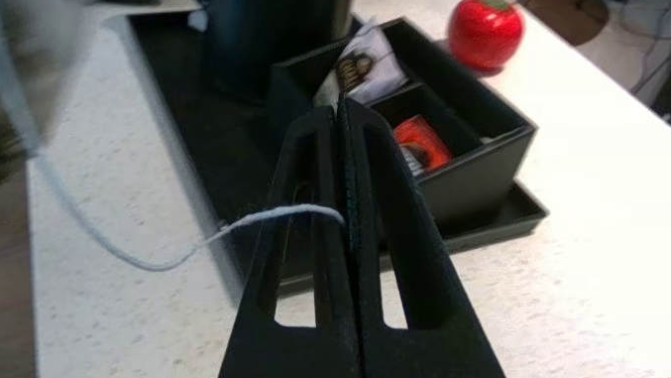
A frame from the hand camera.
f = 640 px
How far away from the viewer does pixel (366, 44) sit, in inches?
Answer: about 19.9 inches
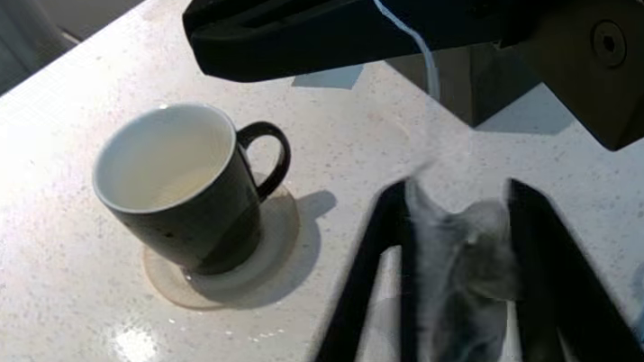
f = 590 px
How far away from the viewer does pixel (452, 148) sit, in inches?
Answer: about 18.6 inches
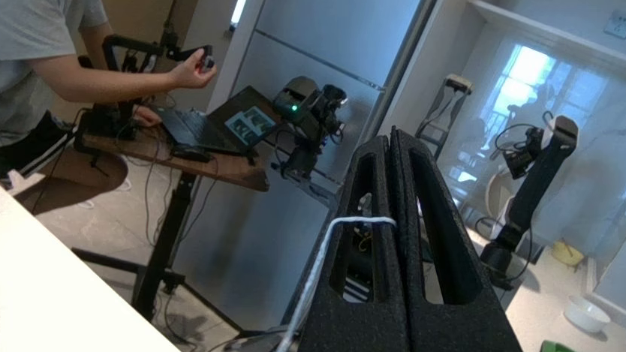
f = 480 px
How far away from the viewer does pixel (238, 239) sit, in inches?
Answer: about 75.7 inches
